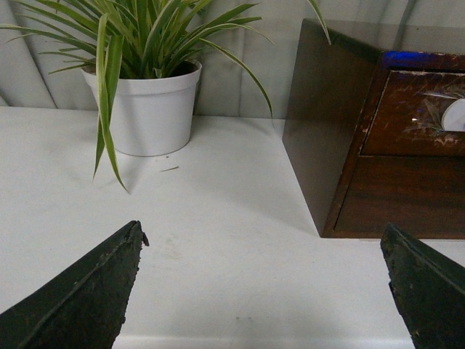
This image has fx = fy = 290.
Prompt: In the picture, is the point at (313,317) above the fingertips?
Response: No.

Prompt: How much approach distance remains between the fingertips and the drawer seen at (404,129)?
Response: ~0.171 meters.

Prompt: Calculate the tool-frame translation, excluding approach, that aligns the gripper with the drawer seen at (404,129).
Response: Right 0.147 meters; down 0.026 meters.

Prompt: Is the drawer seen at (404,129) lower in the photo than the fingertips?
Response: No.

